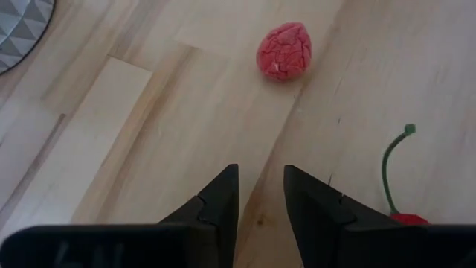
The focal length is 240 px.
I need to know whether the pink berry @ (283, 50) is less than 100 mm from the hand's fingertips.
yep
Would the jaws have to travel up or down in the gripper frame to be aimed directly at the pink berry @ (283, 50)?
up
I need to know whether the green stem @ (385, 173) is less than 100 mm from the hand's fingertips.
yep
